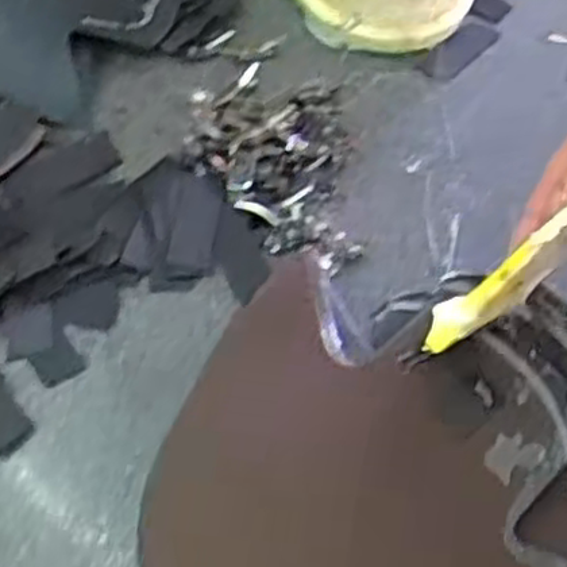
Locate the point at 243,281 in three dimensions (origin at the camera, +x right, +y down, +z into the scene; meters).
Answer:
(-0.019, -0.001, 0.448)

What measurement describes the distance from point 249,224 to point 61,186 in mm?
96

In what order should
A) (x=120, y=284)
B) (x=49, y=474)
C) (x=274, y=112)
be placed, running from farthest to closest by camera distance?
(x=274, y=112), (x=120, y=284), (x=49, y=474)

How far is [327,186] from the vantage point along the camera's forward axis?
1.558 feet

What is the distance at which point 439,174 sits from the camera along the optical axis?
19.02 inches

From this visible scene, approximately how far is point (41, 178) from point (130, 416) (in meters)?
0.133

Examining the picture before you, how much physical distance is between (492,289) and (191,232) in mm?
170

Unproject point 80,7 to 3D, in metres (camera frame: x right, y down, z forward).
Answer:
(-0.111, -0.152, 0.521)

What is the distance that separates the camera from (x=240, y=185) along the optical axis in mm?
473

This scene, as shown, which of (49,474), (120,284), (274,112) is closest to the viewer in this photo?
(49,474)

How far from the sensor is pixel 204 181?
0.471 metres

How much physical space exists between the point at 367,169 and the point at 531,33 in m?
0.142

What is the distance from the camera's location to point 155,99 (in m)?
0.508

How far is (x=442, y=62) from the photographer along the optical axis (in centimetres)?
52.2

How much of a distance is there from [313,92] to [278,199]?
0.244 feet

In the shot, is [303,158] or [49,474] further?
[303,158]

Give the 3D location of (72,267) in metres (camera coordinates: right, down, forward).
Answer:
(-0.098, -0.007, 0.443)

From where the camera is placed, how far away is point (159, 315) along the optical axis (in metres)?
0.443

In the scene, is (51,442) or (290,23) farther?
(290,23)

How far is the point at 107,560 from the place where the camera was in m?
0.377

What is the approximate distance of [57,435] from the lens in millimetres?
409

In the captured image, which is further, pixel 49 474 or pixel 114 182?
pixel 114 182

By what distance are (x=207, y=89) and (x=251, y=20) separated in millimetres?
63
